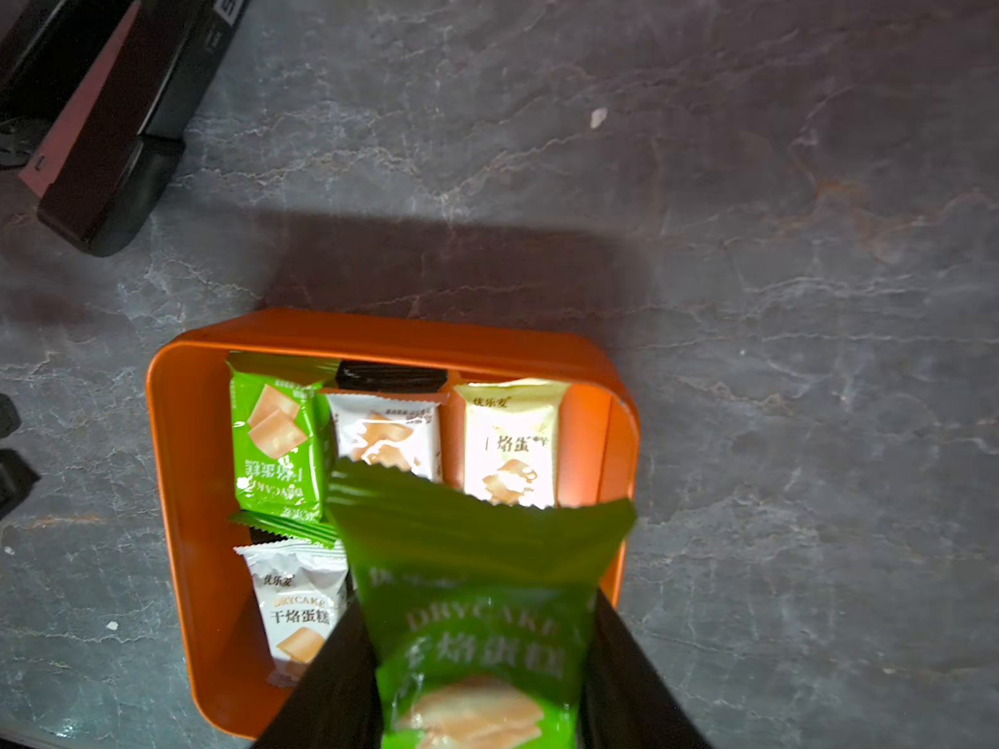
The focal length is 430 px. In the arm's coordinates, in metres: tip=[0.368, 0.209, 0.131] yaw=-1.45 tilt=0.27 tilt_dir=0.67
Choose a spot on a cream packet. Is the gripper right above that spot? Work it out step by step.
Cream packet: at (509, 409)
Spot straight below the gripper: (476, 608)
Error right in the picture ≈ -0.001 m
Error up in the picture ≈ 0.009 m
Picture right, in the arm's axes = (cos(yaw), sin(yaw)) = (cos(-1.45), sin(-1.45)) = (0.121, -0.993)
Picture up, in the arm's axes = (-sin(yaw), cos(yaw)) = (0.993, 0.121)
Move = error right × picture right + error up × picture up = -0.001 × (0.121, -0.993) + 0.009 × (0.993, 0.121) = (0.009, 0.002) m
New position = tip + move = (0.368, 0.209) + (0.009, 0.002) = (0.377, 0.211) m
Length of the move = √(0.009² + 0.002²) = 0.009 m
Lined up (within 0.02 m)? 0.009 < 0.02, so yes
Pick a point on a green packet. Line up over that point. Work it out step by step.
Green packet: at (284, 441)
Spot straight below the gripper: (476, 608)
Error right in the picture ≈ -0.100 m
Error up in the picture ≈ -0.005 m (measured in the arm's xy plane; from this camera angle, the point appears above the landing spot)
Picture right, in the arm's axes = (cos(yaw), sin(yaw)) = (cos(-1.45), sin(-1.45)) = (0.121, -0.993)
Picture up, in the arm's axes = (-sin(yaw), cos(yaw)) = (0.993, 0.121)
Move = error right × picture right + error up × picture up = -0.100 × (0.121, -0.993) + (-0.005) × (0.993, 0.121) = (-0.017, 0.099) m
New position = tip + move = (0.368, 0.209) + (-0.017, 0.099) = (0.351, 0.308) m
Length of the move = √((-0.017)² + 0.099²) = 0.100 m
Already lined up (within 0.02 m)? 0.100 ≥ 0.02, so no
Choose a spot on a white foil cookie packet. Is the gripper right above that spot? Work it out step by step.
White foil cookie packet: at (297, 571)
Spot straight below the gripper: (476, 608)
Error right in the picture ≈ -0.104 m
Error up in the picture ≈ -0.073 m (measured in the arm's xy plane; from this camera angle, the point appears above the landing spot)
Picture right, in the arm's axes = (cos(yaw), sin(yaw)) = (cos(-1.45), sin(-1.45)) = (0.121, -0.993)
Picture up, in the arm's axes = (-sin(yaw), cos(yaw)) = (0.993, 0.121)
Move = error right × picture right + error up × picture up = -0.104 × (0.121, -0.993) + (-0.073) × (0.993, 0.121) = (-0.085, 0.094) m
New position = tip + move = (0.368, 0.209) + (-0.085, 0.094) = (0.283, 0.303) m
Length of the move = √((-0.085)² + 0.094²) = 0.127 m
Lined up (within 0.02 m)? 0.127 ≥ 0.02, so no
